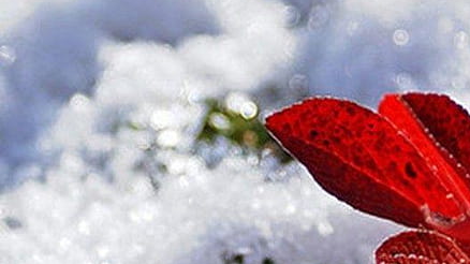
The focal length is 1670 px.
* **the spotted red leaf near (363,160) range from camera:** 235 millimeters.
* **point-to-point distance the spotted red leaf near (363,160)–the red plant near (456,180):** 16 millimeters.
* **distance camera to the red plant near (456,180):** 244 millimeters.
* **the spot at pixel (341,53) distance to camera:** 306 millimeters.
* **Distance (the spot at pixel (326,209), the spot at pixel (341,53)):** 40 millimeters.
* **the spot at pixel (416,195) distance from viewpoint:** 239 millimeters.
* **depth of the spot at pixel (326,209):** 277 millimeters.
